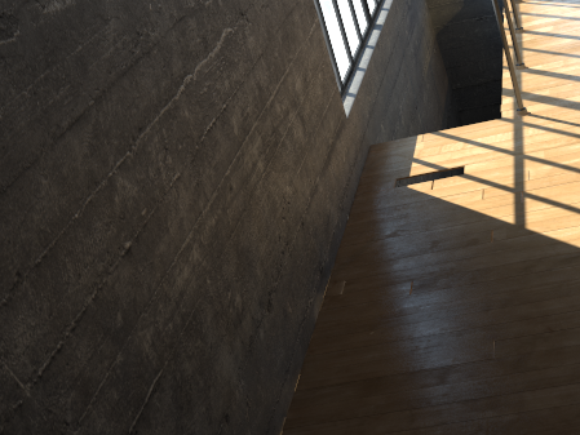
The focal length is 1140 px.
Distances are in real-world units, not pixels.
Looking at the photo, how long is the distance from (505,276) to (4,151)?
1756 millimetres

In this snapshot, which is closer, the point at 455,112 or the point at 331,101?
the point at 331,101

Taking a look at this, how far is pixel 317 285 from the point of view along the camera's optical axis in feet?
11.1

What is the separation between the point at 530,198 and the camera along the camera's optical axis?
360 cm

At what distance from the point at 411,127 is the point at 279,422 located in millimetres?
2812

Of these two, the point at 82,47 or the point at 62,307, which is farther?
the point at 82,47

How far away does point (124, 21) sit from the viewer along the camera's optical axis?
2325 millimetres

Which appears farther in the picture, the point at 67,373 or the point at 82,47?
the point at 82,47

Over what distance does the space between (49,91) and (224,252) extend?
804 millimetres

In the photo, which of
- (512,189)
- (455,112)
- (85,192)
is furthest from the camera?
(455,112)

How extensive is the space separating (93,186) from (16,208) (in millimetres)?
280

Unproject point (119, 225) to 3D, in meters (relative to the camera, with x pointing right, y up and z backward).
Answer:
(-0.31, -0.01, -2.16)

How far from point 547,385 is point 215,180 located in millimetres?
894

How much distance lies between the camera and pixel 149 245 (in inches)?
89.5

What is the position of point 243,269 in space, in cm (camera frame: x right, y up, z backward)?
(-11, -12, -278)

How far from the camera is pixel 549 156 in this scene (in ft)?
12.6

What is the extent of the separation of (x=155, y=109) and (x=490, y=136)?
2.03m

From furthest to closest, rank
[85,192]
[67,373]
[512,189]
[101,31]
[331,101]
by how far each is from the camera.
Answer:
1. [331,101]
2. [512,189]
3. [101,31]
4. [85,192]
5. [67,373]

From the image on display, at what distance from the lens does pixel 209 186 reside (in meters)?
2.65

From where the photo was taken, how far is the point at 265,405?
2.77 m

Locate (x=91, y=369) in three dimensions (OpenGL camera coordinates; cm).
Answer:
(-32, -24, -197)

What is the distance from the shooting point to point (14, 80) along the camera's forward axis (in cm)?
186

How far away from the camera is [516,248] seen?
10.9 ft
